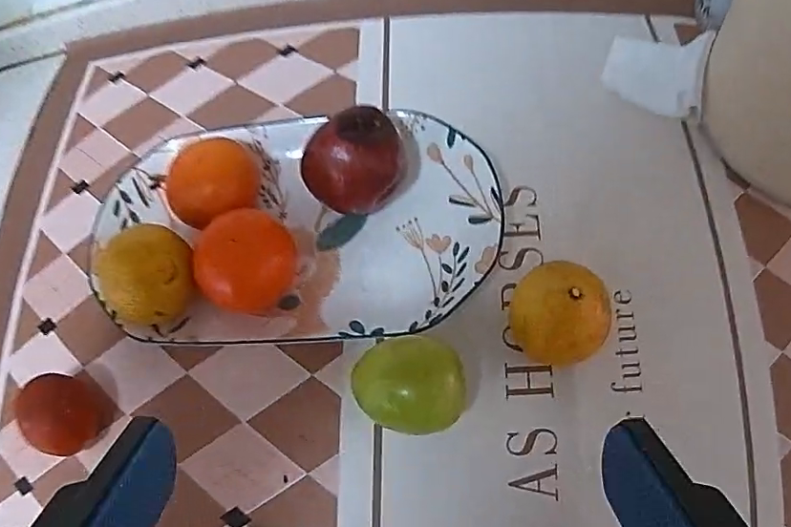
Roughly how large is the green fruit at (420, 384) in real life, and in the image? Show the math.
Actual size ~ 5.7 cm
Endpoints: (355, 395), (463, 377)
Apparent size = sqrt((463 - 355)**2 + (395 - 377)**2) = 109 px
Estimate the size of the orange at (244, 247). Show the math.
Actual size ~ 5.9 cm
Endpoints: (244, 209), (244, 311)
Apparent size = 311 - 209 = 102 px
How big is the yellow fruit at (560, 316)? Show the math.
Actual size ~ 5.6 cm
Endpoints: (560, 261), (560, 365)
Apparent size = 365 - 261 = 104 px
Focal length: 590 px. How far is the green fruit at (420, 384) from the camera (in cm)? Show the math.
Depth = focal length * actual size / apparent size = 590 * 5.7 / 109 = 30.9 cm
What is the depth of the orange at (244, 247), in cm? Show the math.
Depth = focal length * actual size / apparent size = 590 * 5.9 / 102 = 34.1 cm
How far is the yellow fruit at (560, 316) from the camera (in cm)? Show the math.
Depth = focal length * actual size / apparent size = 590 * 5.6 / 104 = 31.8 cm
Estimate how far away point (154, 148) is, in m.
0.441
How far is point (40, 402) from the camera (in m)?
0.308
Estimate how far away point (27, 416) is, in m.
0.304
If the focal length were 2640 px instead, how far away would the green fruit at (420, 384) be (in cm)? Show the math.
Depth = focal length * actual size / apparent size = 2640 * 5.7 / 109 = 138.1 cm
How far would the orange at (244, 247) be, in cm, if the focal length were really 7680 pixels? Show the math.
Depth = focal length * actual size / apparent size = 7680 * 5.9 / 102 = 444.2 cm
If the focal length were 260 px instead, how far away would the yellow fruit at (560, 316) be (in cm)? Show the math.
Depth = focal length * actual size / apparent size = 260 * 5.6 / 104 = 14.0 cm
